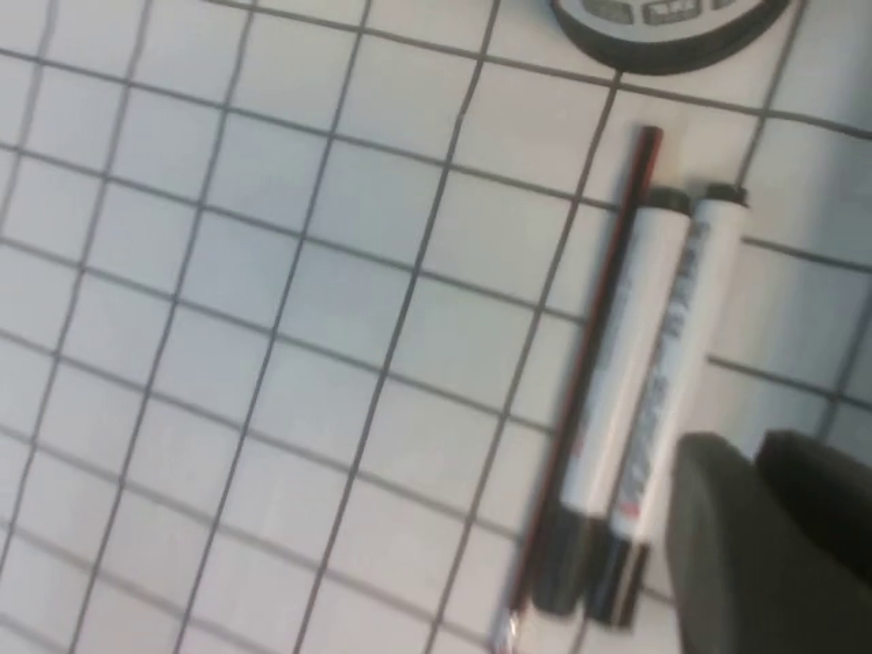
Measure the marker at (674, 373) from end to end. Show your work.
Physical size ≈ 14.4 cm
Edge pixels: (603, 622), (729, 186)
Size in pixels = √((729 − 603)² + (622 − 186)²) = 454 px
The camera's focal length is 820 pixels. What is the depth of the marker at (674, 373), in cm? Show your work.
Distance = focal length × physical size / size in pixels = 820 × 14.4 / 454 = 26.0 cm
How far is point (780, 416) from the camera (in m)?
0.256
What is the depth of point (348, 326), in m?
0.309
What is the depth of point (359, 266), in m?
0.309
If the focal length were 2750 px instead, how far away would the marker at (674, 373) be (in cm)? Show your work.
Distance = focal length × physical size / size in pixels = 2750 × 14.4 / 454 = 87.2 cm
